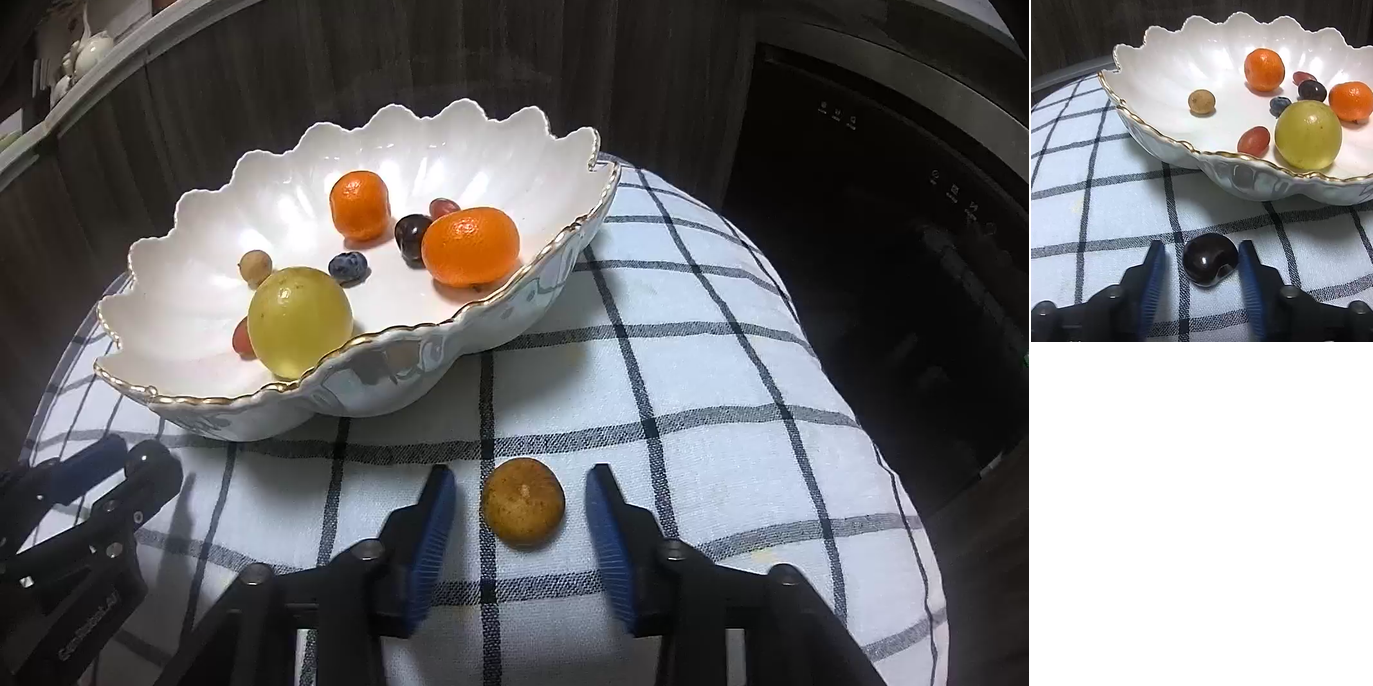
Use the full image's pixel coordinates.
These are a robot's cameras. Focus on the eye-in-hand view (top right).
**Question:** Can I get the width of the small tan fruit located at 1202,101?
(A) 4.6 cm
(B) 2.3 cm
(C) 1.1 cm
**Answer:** B

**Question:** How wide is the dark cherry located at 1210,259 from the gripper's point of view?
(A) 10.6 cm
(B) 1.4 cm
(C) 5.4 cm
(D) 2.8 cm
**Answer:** D

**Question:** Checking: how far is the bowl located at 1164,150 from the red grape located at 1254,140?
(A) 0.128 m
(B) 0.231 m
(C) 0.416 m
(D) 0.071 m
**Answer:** D

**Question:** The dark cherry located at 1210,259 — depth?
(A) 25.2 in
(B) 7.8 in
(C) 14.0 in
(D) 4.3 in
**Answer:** D

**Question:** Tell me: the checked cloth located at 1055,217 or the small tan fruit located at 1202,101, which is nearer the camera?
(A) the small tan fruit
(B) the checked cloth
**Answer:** B

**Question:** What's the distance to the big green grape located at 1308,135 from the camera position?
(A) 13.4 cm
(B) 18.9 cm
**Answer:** A

